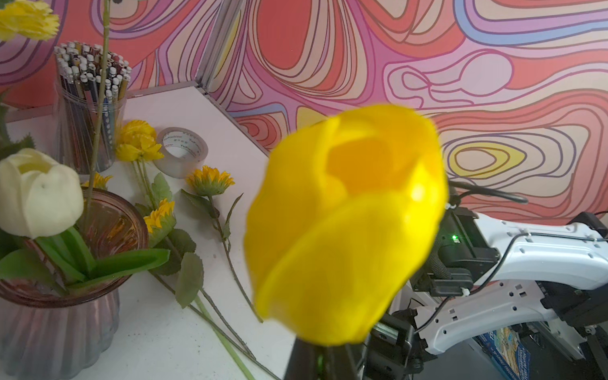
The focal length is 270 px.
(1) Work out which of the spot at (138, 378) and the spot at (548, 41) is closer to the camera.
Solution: the spot at (138, 378)
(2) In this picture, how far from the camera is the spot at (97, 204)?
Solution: about 252 mm
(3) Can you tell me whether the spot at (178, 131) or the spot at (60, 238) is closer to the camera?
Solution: the spot at (60, 238)
